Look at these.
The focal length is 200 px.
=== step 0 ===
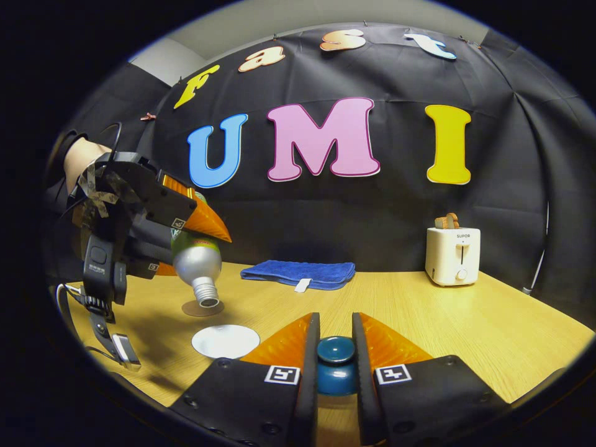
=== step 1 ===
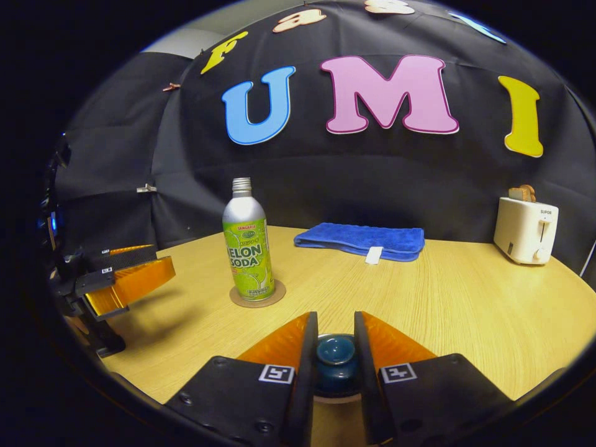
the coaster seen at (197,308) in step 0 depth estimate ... 370mm
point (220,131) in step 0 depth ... 719mm
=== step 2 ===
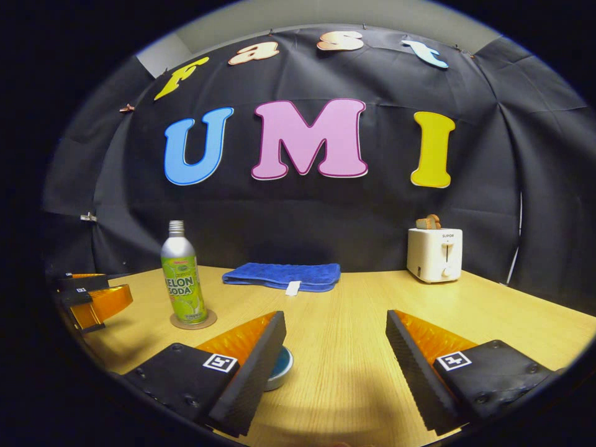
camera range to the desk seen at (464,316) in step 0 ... 234mm
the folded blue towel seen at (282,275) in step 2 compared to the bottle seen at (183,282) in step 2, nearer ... the bottle
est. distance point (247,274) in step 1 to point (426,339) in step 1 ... 265mm
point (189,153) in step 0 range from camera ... 793mm
